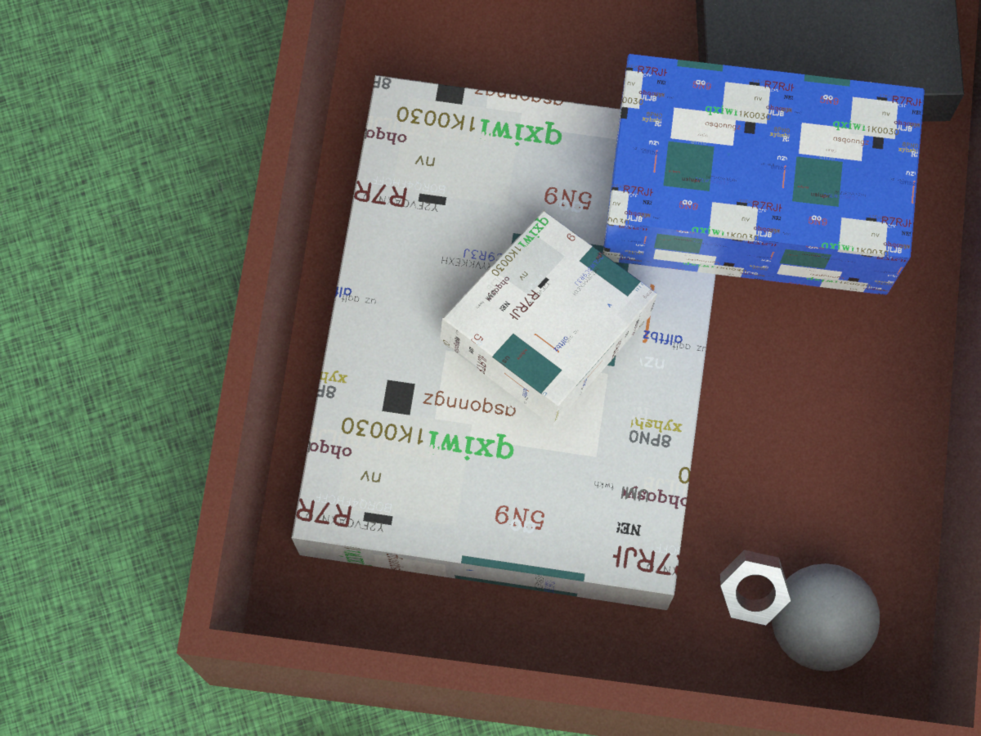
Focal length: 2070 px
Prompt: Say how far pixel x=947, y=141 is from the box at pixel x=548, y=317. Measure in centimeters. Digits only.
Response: 28.4

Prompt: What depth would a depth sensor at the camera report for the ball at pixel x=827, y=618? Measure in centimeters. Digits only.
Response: 107.3

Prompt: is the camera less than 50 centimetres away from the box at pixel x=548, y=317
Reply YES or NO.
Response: NO

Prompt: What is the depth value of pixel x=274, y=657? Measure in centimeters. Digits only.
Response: 100.8

